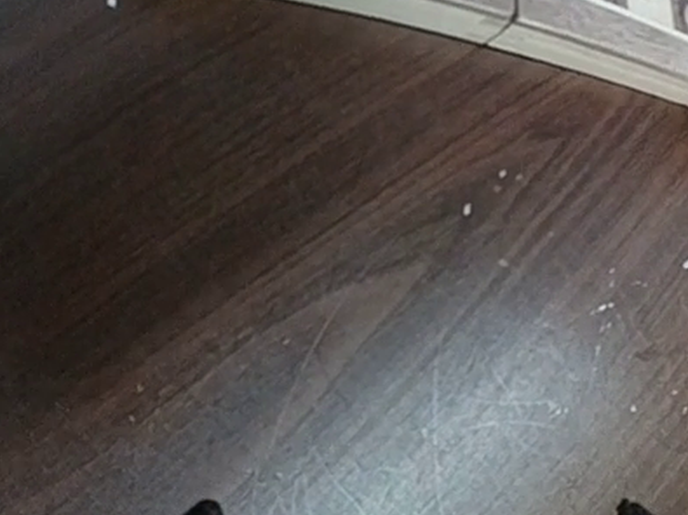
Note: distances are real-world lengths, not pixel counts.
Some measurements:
measured distance the spot at 427,451 to the spot at 485,474: 27 millimeters
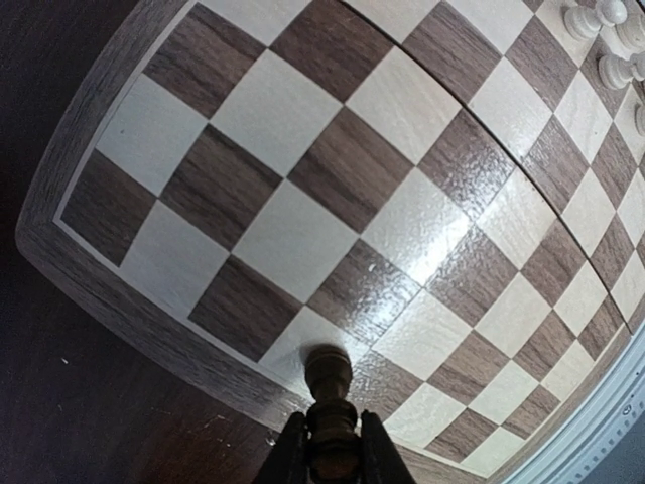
measured distance the spot at 233,256 to the spot at 96,347: 99 millimeters
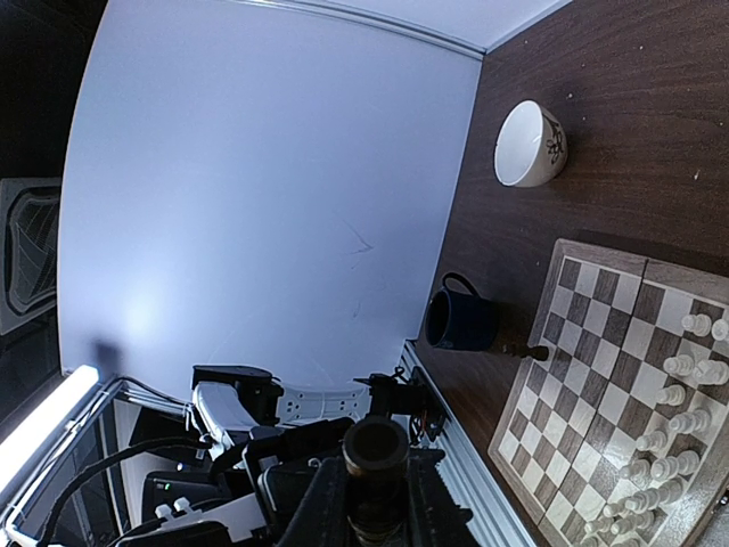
measured distance the spot at 103,155 to the spot at 661,108: 1033 millimeters
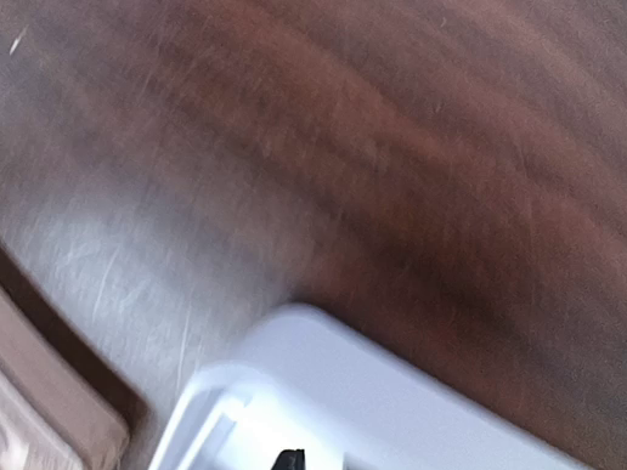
measured distance the spot at 418,77 to the spot at 86,398: 141 millimeters
